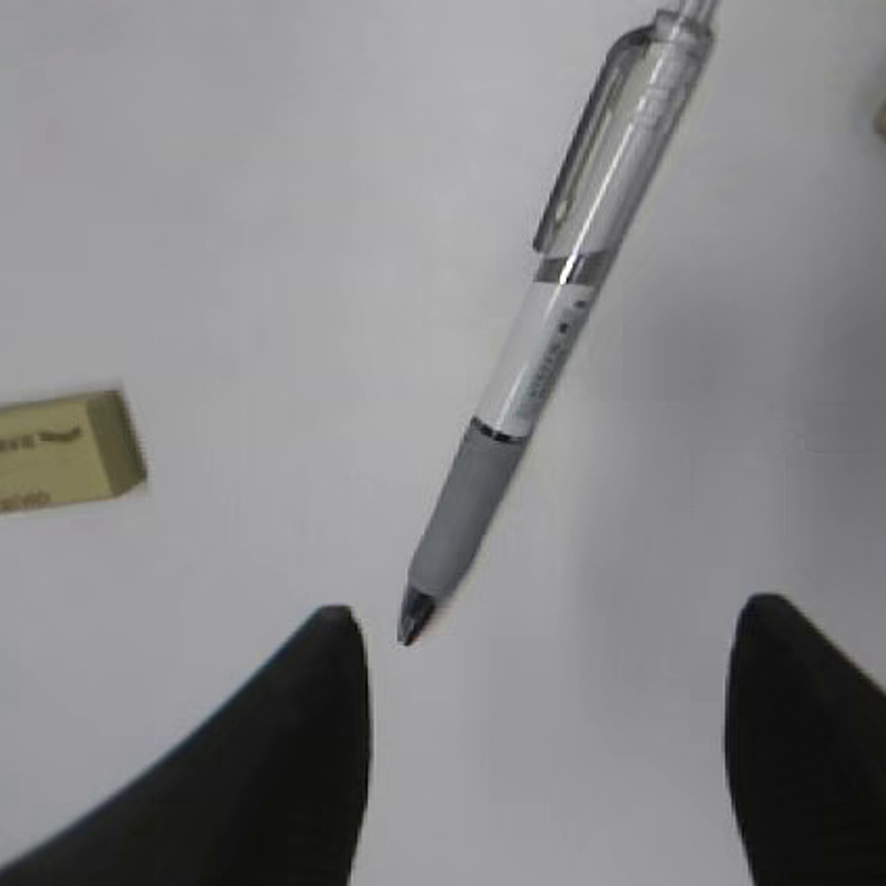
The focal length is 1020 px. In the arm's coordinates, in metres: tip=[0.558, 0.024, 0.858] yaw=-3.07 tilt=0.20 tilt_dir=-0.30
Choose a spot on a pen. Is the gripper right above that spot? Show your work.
Pen: at (544, 366)
Where the gripper would land: (627, 431)
Gap right in the image: about -0.016 m
Gap up in the image: about 0.014 m
Image right, in the arm's axes = (cos(yaw), sin(yaw)) = (cos(-3.07), sin(-3.07)) = (-0.997, -0.072)
Image up, in the arm's axes = (-sin(yaw), cos(yaw)) = (0.072, -0.997)
Move = gap right * image right + gap up * image up = -0.016 * (-0.997, -0.072) + 0.014 * (0.072, -0.997) = (0.017, -0.013) m
Goal = tip + move = (0.558, 0.024) + (0.017, -0.013) = (0.575, 0.011) m
Distance to move = sqrt(0.017^2 + (-0.013)^2) = 0.021 m
Lined up (within 0.02 m)? 0.021 >= 0.02, so no
